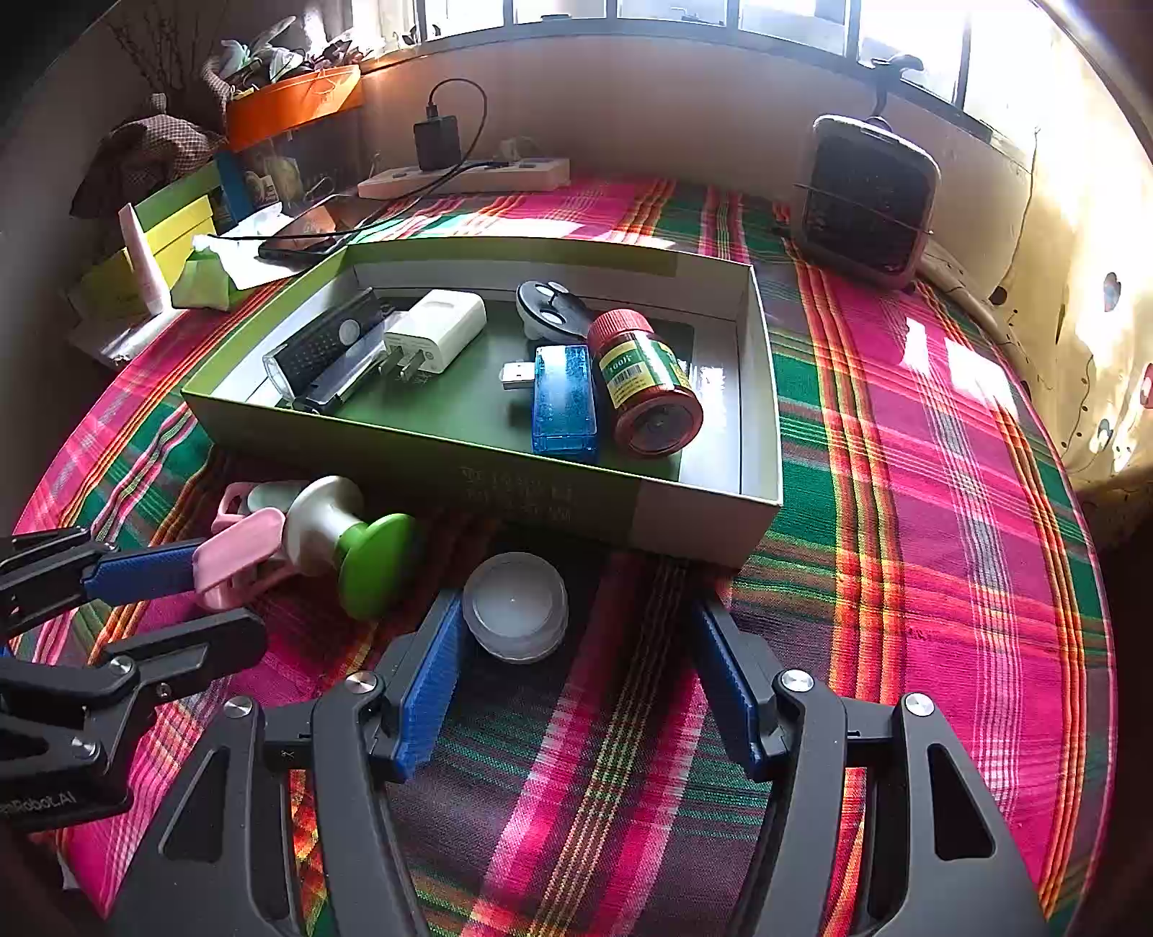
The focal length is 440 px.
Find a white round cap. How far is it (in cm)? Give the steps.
Pixel: (516, 606)
Endpoints: (515, 552), (515, 664)
Apparent span = 664 - 552 = 112 px
Actual span ≈ 3.0 cm
Depth = focal length · actual span / apparent span = 440 · 3.0 / 112 = 11.8 cm
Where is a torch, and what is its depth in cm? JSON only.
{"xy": [325, 354], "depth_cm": 18.2}
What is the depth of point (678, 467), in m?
0.156
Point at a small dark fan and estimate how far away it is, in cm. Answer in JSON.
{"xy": [869, 199], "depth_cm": 23.0}
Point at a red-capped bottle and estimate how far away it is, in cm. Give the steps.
Pixel: (642, 383)
Endpoints: (606, 392), (685, 370)
Apparent span = √((685 - 606)² + (392 - 370)²) = 82 px
Actual span ≈ 2.8 cm
Depth = focal length · actual span / apparent span = 440 · 2.8 / 82 = 15.0 cm
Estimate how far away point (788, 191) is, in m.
0.394
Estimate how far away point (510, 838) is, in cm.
8.4
